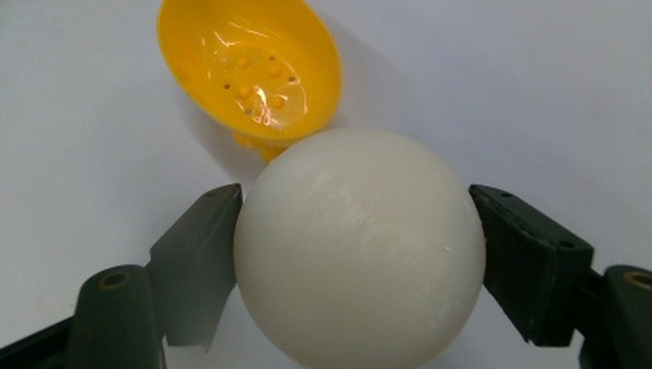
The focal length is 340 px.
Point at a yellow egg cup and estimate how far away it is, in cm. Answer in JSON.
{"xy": [249, 51], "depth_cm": 19.9}
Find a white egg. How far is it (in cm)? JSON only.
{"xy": [360, 239], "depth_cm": 7.2}
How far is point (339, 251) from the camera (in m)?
0.072
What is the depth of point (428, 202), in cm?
7.6
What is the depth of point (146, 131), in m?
0.219
